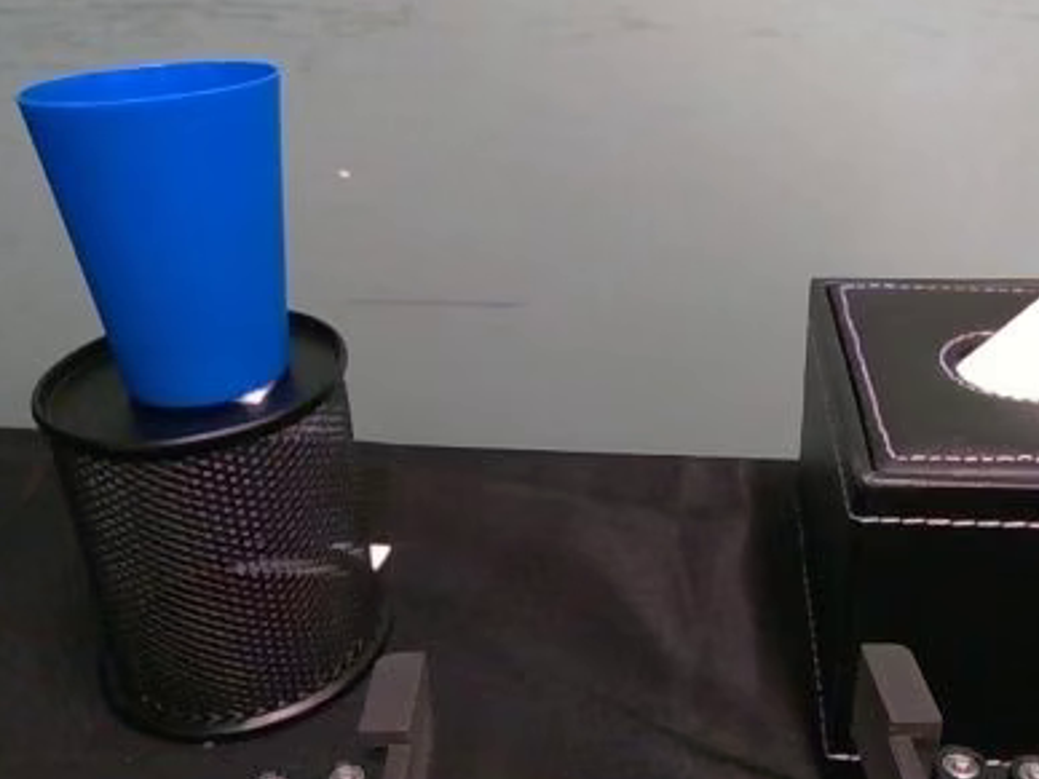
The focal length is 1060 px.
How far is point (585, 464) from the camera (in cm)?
42.6
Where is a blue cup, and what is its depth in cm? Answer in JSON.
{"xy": [159, 156], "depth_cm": 24.3}
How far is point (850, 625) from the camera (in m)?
0.255
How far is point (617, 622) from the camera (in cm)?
33.7
